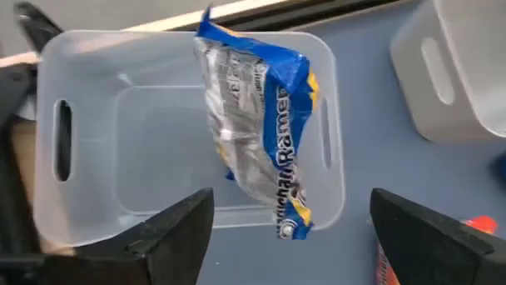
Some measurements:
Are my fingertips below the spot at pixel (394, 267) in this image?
No.
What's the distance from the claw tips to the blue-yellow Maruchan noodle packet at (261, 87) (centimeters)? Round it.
5 centimeters from the fingertips.
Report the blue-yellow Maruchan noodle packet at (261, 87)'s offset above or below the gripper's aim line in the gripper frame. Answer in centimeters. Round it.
You'd move 4 centimeters up.
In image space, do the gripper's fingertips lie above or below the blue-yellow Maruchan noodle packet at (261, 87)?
In the camera image, the gripper's fingertips are below the blue-yellow Maruchan noodle packet at (261, 87).
